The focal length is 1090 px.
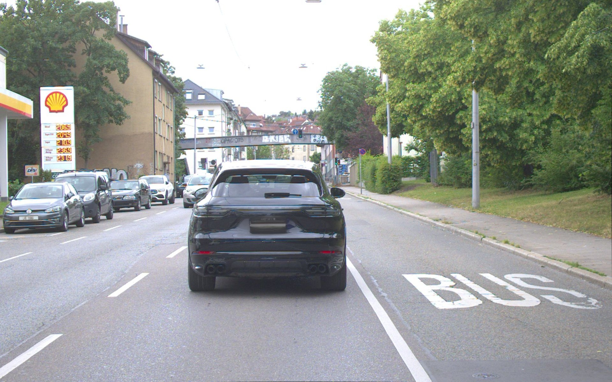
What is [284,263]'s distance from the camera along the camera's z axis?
1232cm

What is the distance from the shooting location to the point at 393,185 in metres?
67.0

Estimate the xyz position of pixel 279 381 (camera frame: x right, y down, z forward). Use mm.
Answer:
(-177, 1413, 7990)

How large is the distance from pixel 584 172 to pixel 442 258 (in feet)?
60.6

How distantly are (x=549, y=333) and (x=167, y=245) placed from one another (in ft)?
46.2

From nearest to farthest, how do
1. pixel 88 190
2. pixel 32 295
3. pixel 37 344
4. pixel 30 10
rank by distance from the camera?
1. pixel 37 344
2. pixel 32 295
3. pixel 88 190
4. pixel 30 10

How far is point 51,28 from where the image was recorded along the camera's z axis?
261 ft

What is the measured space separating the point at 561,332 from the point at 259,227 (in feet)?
12.4

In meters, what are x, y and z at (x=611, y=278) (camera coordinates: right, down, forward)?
(4.09, 1.21, 14.53)

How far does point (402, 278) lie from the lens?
51.6 ft

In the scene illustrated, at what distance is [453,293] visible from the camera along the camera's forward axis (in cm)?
1369

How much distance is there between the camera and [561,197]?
115 ft

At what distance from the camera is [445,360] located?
8.90m

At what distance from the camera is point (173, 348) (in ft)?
31.2

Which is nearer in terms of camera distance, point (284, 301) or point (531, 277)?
point (284, 301)

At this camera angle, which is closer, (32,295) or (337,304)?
(337,304)

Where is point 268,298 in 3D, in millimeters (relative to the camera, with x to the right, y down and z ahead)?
(-426, 1334, 13143)

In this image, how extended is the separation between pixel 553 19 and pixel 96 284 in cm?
1709

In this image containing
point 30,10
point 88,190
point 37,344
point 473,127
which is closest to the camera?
point 37,344

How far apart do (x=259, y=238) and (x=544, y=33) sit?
16.8 m

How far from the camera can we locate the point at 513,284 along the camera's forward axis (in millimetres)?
14828

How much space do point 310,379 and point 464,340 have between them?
243 centimetres

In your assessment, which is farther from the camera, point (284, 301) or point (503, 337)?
point (284, 301)
